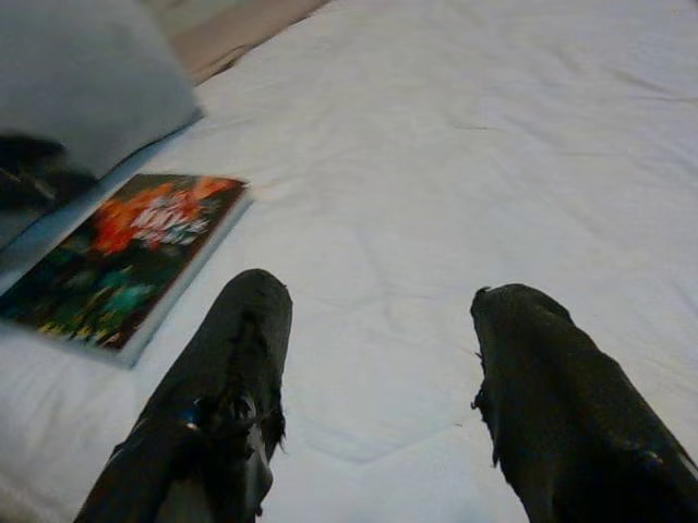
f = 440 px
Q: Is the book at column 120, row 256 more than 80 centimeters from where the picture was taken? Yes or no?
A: No
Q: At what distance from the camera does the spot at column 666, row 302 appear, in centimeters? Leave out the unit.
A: 30.6
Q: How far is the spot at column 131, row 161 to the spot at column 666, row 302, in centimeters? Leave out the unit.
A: 53.1
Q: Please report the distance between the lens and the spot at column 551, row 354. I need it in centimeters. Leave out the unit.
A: 6.9
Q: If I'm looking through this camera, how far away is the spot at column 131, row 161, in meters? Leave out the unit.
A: 0.506
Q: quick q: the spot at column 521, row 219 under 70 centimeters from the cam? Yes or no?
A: Yes
